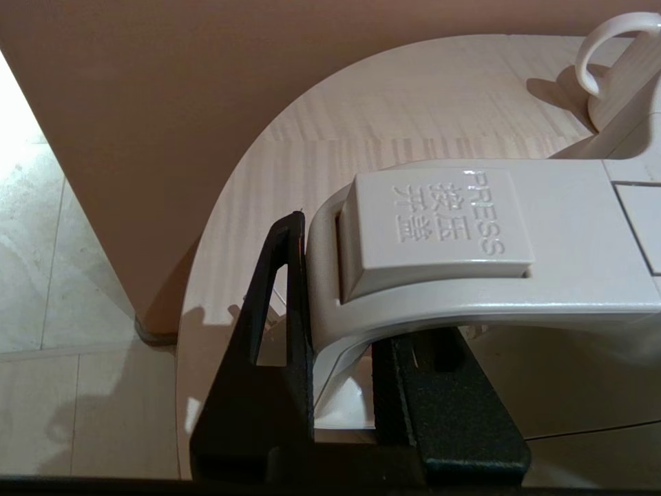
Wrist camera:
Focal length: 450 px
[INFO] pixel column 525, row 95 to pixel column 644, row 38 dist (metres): 0.08
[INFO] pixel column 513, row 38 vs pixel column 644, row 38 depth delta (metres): 0.06
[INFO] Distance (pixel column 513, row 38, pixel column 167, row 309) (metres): 0.77
